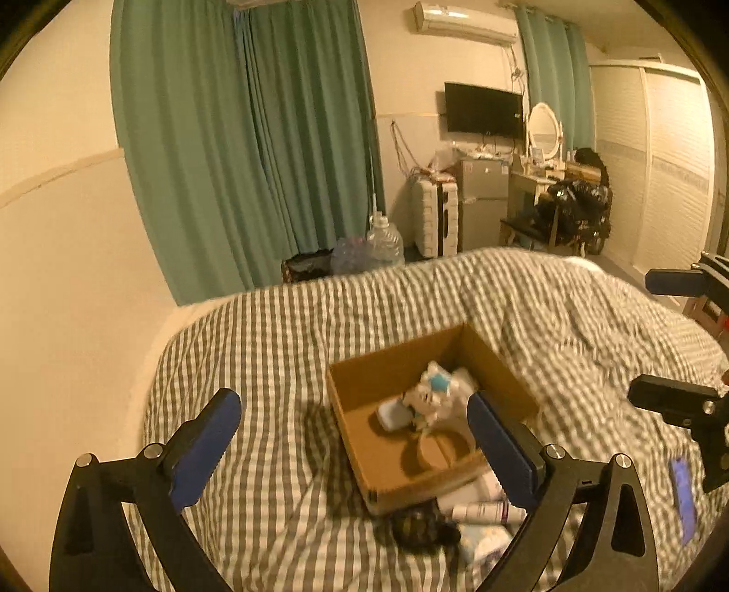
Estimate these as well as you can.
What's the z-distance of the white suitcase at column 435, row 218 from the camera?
~1.875 meters

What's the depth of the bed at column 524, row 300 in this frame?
~0.478 meters

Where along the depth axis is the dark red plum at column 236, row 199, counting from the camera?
I don't see any dark red plum in this image.

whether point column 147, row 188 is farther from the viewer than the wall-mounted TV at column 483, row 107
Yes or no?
no

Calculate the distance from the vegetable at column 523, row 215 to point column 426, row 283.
I'd need a view that shows the vegetable, and this one doesn't.

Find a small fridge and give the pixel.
column 483, row 200

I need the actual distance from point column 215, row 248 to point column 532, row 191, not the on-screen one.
~2.144 meters

